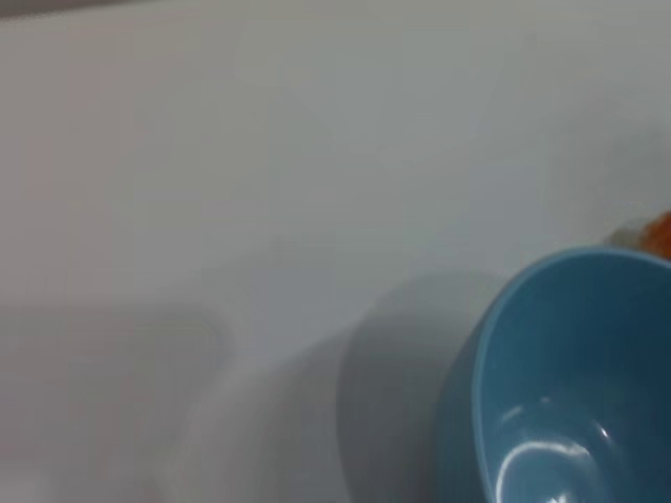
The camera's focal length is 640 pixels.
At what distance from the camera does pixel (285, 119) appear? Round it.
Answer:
30 cm.
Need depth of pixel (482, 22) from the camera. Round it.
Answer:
40 cm.
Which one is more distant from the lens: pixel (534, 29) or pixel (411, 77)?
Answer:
Pixel (534, 29).
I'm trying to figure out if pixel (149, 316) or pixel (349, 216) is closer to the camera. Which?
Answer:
Pixel (149, 316).
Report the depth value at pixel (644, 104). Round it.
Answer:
41 cm.
